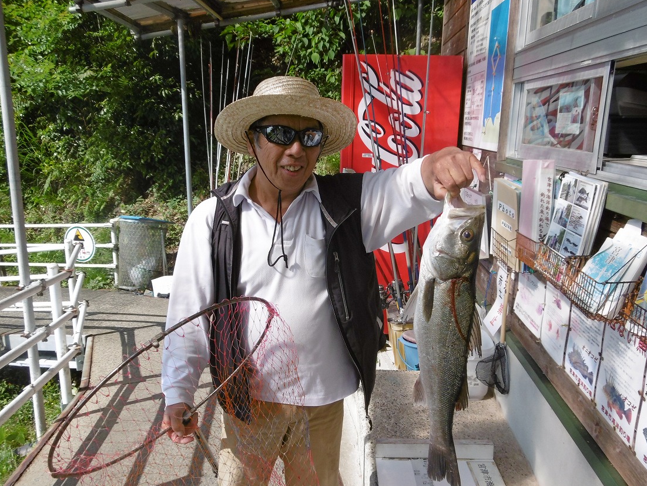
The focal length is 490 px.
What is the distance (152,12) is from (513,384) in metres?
5.04

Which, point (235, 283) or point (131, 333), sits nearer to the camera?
point (235, 283)

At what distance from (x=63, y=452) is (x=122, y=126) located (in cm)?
1049

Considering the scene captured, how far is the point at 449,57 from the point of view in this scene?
4856 mm

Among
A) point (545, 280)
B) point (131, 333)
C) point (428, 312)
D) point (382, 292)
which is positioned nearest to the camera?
point (428, 312)

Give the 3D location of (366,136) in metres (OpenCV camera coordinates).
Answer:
(0.44, -1.09, 5.08)

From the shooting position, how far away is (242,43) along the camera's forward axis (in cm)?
943

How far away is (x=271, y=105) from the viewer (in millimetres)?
2206

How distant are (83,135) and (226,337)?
1312 centimetres

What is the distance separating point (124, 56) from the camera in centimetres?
1244

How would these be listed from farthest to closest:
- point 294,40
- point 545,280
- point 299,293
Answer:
point 294,40 → point 545,280 → point 299,293

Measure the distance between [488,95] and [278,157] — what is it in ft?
8.06

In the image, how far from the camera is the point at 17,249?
3853 millimetres

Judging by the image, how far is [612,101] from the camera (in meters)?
2.32

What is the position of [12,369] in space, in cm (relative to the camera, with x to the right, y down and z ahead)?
(-471, 191, 731)

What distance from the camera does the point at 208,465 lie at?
372cm

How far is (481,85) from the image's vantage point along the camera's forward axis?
4.18m

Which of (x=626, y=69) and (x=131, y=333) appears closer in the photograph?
(x=626, y=69)

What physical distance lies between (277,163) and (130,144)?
11.8 meters

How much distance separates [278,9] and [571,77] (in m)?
4.39

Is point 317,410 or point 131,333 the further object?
point 131,333

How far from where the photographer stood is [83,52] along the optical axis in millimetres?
12880

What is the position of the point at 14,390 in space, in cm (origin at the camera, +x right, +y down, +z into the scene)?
(-443, 212, 694)
